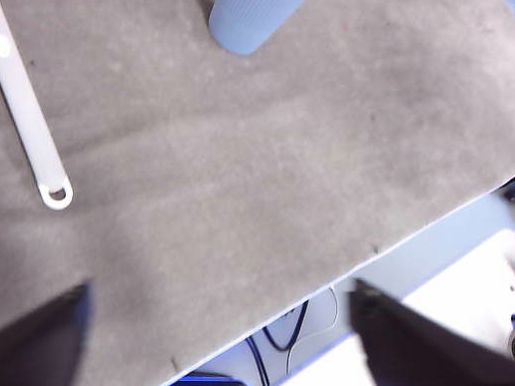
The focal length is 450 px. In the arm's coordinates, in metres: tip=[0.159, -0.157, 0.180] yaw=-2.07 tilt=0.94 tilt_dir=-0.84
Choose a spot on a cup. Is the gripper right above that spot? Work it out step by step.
Cup: at (262, 4)
Going straight down, the gripper lands at: (101, 378)
Error right in the picture: about 0.078 m
Error up in the picture: about 0.271 m
Picture right, in the arm's axes = (cos(yaw), sin(yaw)) = (cos(-2.07), sin(-2.07)) = (-0.479, -0.878)
Picture up, in the arm's axes = (-sin(yaw), cos(yaw)) = (0.878, -0.479)
Move = error right * picture right + error up * picture up = 0.078 * (-0.479, -0.878) + 0.271 * (0.878, -0.479) = (0.201, -0.198) m
Target = tip + move = (0.159, -0.157) + (0.201, -0.198) = (0.360, -0.355) m
Distance to move = sqrt(0.201^2 + (-0.198)^2) = 0.282 m
Lined up (within 0.02 m)? 0.282 >= 0.02, so no
